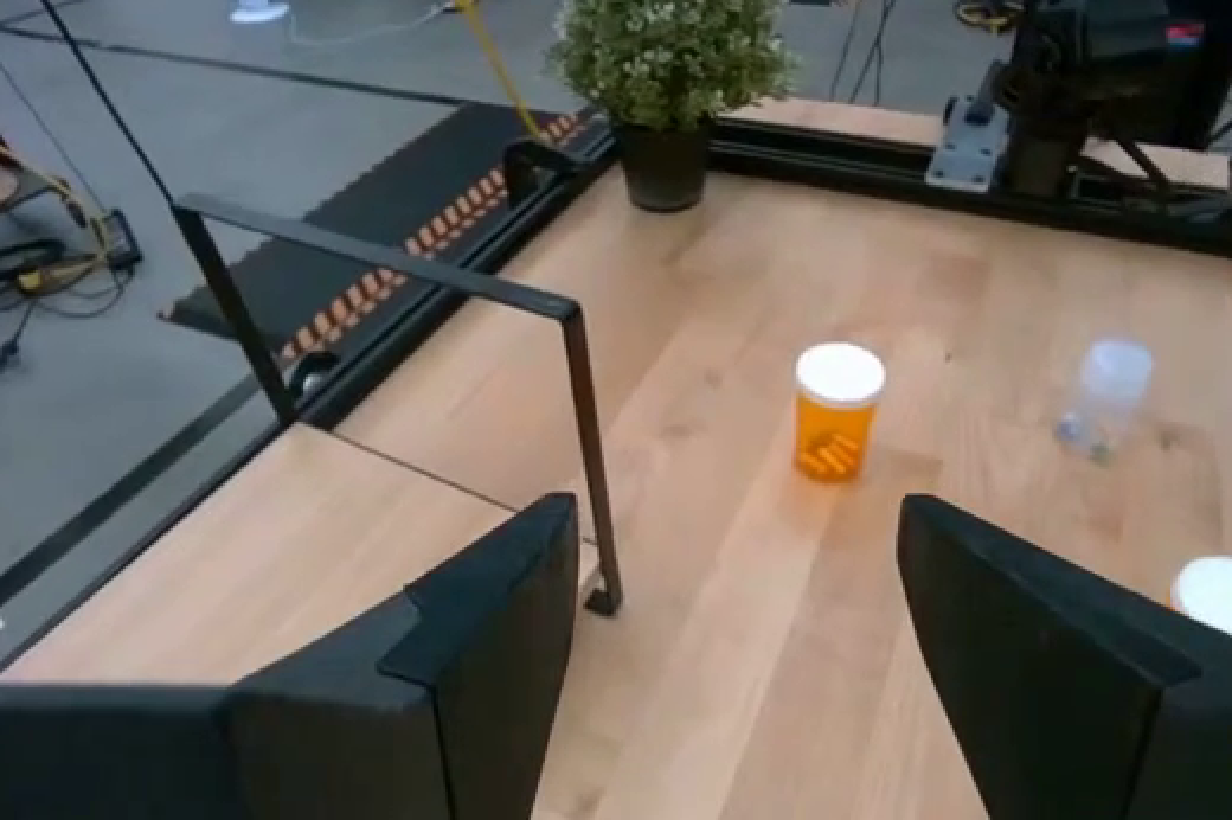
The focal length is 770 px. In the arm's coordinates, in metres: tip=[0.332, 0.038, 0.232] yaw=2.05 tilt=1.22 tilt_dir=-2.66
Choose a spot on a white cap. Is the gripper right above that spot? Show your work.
White cap: pixel (1230, 593)
Where the gripper would land: below the image
Offset right in the image: about 0.202 m
Offset up in the image: about 0.104 m
Image right, in the arm's axes = (cos(yaw), sin(yaw)) = (cos(2.05), sin(2.05)) = (-0.461, 0.887)
Image up, in the arm's axes = (-sin(yaw), cos(yaw)) = (-0.887, -0.461)
Move = offset right * image right + offset up * image up = 0.202 * (-0.461, 0.887) + 0.104 * (-0.887, -0.461) = (-0.185, 0.131) m
New position = tip + move = (0.332, 0.038) + (-0.185, 0.131) = (0.147, 0.169) m
Distance to move = sqrt((-0.185)^2 + 0.131^2) = 0.227 m
Lined up (within 0.02 m)? 0.227 >= 0.02, so no
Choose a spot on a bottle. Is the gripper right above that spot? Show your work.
Bottle: pixel (1119, 361)
Where the gripper would land: below the image
Offset right in the image: about 0.223 m
Offset up in the image: about 0.248 m
Image right, in the arm's axes = (cos(yaw), sin(yaw)) = (cos(2.05), sin(2.05)) = (-0.461, 0.887)
Image up, in the arm's axes = (-sin(yaw), cos(yaw)) = (-0.887, -0.461)
Move = offset right * image right + offset up * image up = 0.223 * (-0.461, 0.887) + 0.248 * (-0.887, -0.461) = (-0.323, 0.083) m
New position = tip + move = (0.332, 0.038) + (-0.323, 0.083) = (0.009, 0.121) m
Distance to move = sqrt((-0.323)^2 + 0.083^2) = 0.333 m
Lined up (within 0.02 m)? 0.333 >= 0.02, so no
